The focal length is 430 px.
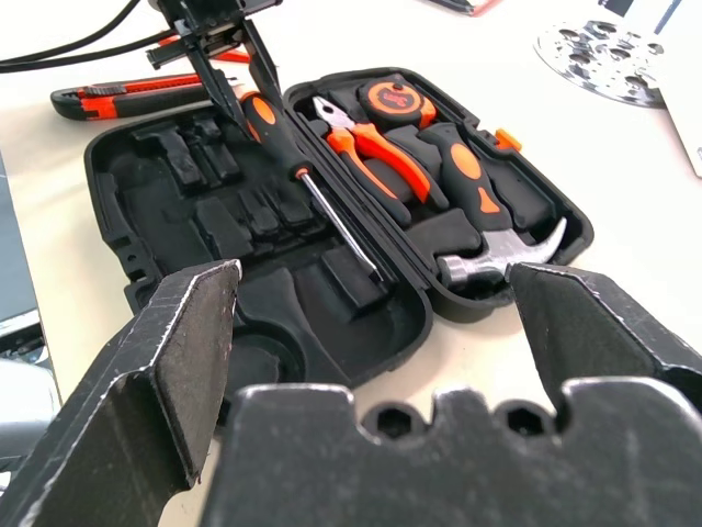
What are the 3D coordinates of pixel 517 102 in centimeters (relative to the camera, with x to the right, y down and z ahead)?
(17.5, -16.0, 44.8)

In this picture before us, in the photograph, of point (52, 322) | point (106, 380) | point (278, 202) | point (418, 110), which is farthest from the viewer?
point (418, 110)

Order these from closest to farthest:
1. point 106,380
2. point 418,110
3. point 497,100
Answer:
point 106,380 → point 418,110 → point 497,100

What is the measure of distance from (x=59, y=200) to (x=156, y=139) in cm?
7.7

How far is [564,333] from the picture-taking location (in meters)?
0.080

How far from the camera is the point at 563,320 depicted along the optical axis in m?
0.081

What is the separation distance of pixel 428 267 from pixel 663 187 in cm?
26.6

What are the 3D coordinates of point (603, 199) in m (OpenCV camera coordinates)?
(0.213, -0.049, 0.360)

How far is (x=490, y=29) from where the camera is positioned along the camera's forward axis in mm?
554

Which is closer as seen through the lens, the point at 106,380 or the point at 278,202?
the point at 106,380

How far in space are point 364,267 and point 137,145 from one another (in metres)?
0.189

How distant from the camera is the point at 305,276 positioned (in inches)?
10.16

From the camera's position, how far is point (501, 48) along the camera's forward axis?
0.521 m

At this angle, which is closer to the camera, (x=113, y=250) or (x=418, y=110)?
(x=113, y=250)

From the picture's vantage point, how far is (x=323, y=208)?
0.282 m

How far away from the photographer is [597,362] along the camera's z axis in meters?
0.070

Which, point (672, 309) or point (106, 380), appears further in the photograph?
point (672, 309)

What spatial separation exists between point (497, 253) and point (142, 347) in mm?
253

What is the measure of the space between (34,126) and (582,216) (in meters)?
0.420

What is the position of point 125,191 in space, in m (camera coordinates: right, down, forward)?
(-0.148, -0.045, 0.290)

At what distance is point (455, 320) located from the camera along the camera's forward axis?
266 millimetres

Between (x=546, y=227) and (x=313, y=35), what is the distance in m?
0.341

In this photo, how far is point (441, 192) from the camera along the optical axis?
1.023 ft
